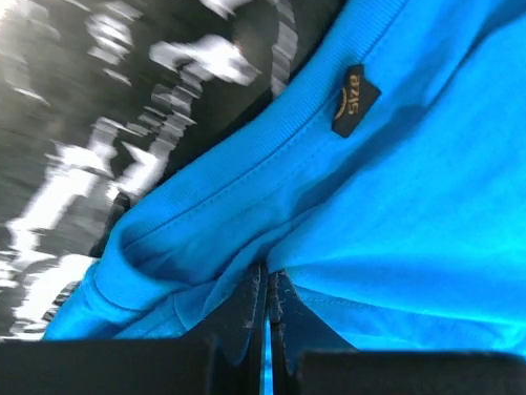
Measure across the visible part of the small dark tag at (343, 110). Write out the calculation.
Physical size ≈ 1.6 cm
Edges: (332, 129), (365, 79)
Apparent size = √((365 − 332)² + (129 − 79)²) = 60 px
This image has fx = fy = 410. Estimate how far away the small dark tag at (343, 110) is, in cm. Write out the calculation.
Depth = focal length × physical size / apparent size = 410 × 1.6 / 60 = 10.9 cm
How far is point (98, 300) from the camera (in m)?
0.13
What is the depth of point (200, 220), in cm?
12.8
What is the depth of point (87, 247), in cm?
12.9
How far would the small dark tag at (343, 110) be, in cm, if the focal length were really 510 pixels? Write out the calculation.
Depth = focal length × physical size / apparent size = 510 × 1.6 / 60 = 13.6 cm
